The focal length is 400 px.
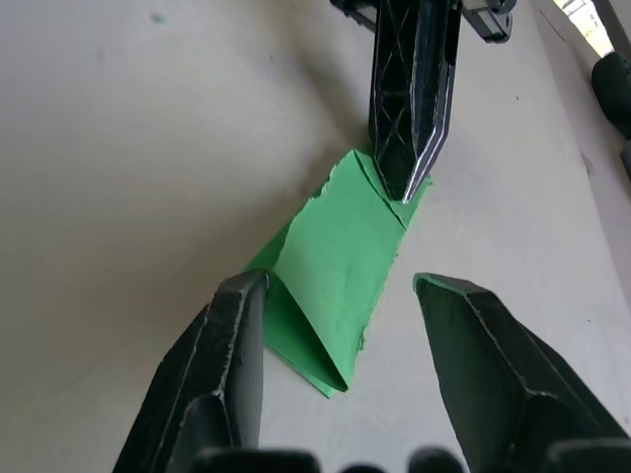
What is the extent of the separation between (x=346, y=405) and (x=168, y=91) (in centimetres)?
10.4

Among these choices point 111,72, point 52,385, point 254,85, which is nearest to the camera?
point 52,385

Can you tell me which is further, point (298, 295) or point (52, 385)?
point (298, 295)

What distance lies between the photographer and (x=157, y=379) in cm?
6.1

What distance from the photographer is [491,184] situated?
0.206 meters

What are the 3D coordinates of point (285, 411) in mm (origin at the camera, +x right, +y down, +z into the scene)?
(-8, 45, 102)

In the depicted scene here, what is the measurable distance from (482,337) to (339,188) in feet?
0.237

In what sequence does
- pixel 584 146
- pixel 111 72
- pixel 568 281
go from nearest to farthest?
pixel 111 72 < pixel 568 281 < pixel 584 146

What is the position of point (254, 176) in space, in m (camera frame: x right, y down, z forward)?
(-0.019, -0.018, 0.121)

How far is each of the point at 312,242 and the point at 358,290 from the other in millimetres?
22

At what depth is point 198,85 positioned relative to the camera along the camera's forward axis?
0.120 m

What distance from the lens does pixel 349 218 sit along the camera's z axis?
129 mm

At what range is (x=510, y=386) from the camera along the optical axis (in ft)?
0.202

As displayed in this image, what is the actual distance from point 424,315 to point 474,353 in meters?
0.032

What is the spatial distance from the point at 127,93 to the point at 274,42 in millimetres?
67

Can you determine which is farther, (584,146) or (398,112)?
(584,146)

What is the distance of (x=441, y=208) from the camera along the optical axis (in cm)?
17.1

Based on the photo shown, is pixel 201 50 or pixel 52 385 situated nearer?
pixel 52 385

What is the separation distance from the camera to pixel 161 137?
0.107 m

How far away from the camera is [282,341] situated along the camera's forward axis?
0.105 m

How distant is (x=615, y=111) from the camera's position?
0.426 meters

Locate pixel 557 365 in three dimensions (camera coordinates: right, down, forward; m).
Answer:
(0.039, 0.021, 0.063)

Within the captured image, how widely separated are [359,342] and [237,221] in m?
0.051
